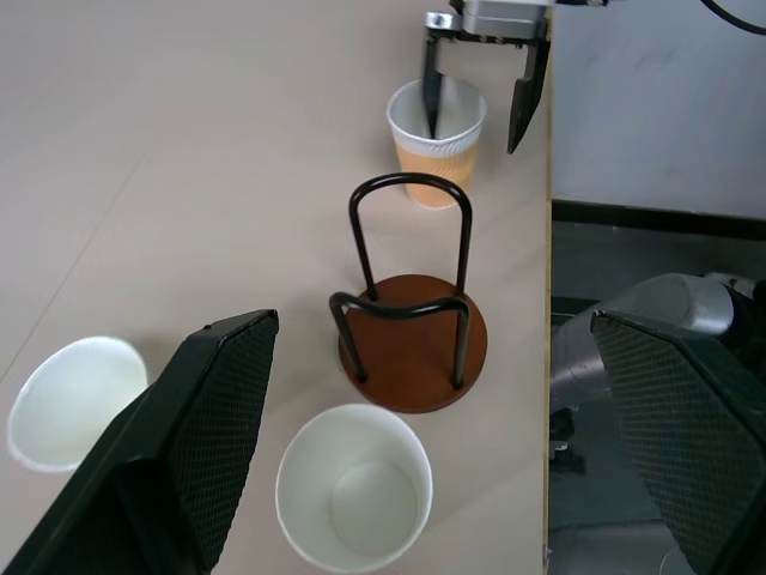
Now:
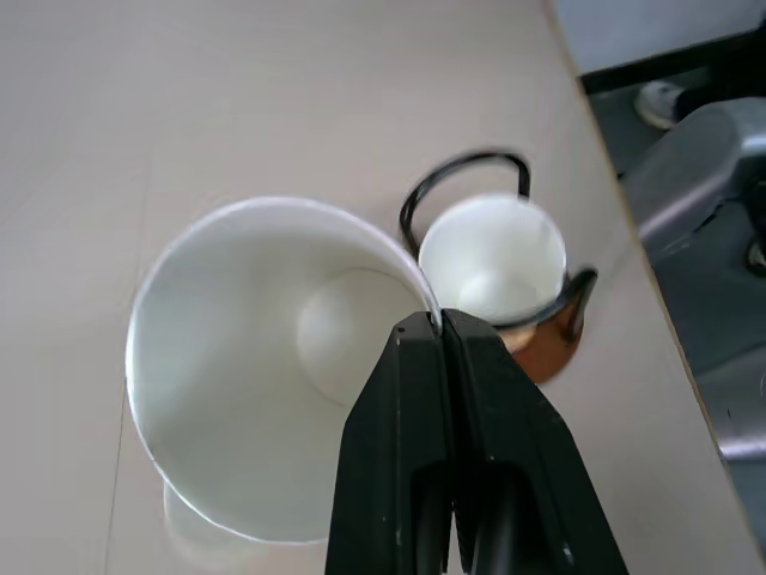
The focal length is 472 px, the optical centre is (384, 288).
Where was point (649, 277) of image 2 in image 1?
[546, 385]
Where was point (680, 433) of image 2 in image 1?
[517, 539]
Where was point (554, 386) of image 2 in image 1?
hidden
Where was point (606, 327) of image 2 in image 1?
[489, 416]
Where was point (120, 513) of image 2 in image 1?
out of view
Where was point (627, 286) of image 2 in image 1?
[523, 387]
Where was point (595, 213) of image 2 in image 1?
[521, 313]
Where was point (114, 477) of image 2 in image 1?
out of view
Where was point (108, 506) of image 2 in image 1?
out of view
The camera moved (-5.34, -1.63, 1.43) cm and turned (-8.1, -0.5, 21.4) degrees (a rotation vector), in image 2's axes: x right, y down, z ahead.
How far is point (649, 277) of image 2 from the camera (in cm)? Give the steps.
Same point in image 1: (546, 385)
Lens distortion: small
With the camera's turn undone = (546, 385) rotated by (8.1, 0.5, -21.4) degrees = (561, 253)
Shift in x = 561 − 649 = -88 px
Pixels from centre = 561 − 384 = 177 px
Depth = (focal length × move right − pixels from centre × move ahead) ÷ shift = (472 × (-5.34) − 177 × 1.43) ÷ (-88) = (-2520.48 − 253.11) ÷ (-88) = -2773.59 ÷ (-88) = 31.5 cm
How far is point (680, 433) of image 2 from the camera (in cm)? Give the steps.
Same point in image 1: (517, 539)
Lens distortion: small
With the camera's turn undone = (517, 539) rotated by (8.1, 0.5, -21.4) degrees = (581, 399)
Shift in x = 581 − 680 = -99 px
Pixels from centre = 581 − 384 = 197 px
Depth = (focal length × move right − pixels from centre × move ahead) ÷ shift = (472 × (-5.34) − 197 × 1.43) ÷ (-99) = (-2520.48 − 281.71) ÷ (-99) = -2802.19 ÷ (-99) = 28.3 cm
